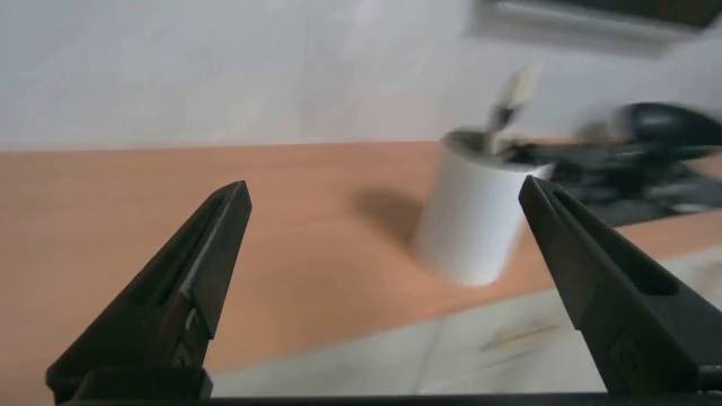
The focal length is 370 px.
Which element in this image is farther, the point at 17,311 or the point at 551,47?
the point at 551,47

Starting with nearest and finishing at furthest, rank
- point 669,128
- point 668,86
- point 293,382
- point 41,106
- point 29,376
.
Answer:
point 29,376 → point 293,382 → point 41,106 → point 669,128 → point 668,86

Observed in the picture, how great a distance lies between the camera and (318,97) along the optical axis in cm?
92.2

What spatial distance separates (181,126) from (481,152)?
2.192 ft

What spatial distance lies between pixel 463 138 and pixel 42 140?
0.821m

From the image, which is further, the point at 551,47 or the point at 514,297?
the point at 551,47

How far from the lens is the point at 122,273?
462mm

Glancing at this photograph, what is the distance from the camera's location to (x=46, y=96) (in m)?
0.700

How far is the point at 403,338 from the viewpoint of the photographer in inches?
21.59

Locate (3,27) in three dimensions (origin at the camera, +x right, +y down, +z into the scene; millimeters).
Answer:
(-617, -315, 625)

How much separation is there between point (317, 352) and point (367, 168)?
494 millimetres

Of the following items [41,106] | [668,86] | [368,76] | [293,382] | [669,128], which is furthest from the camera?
[668,86]

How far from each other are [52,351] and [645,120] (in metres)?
1.541

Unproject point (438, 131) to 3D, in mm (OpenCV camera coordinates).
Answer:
(244, -240, 1136)

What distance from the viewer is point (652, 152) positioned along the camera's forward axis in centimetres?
104.3

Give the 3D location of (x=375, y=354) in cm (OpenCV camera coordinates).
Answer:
(2.3, 21.7, 54.2)

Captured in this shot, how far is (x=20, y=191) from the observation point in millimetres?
568

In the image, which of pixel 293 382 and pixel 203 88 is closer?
pixel 293 382

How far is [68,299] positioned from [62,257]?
0.082 meters

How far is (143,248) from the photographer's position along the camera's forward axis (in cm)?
50.6

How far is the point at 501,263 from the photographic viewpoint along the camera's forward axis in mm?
564

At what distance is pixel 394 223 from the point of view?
0.676m

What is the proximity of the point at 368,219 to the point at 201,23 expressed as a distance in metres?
0.523
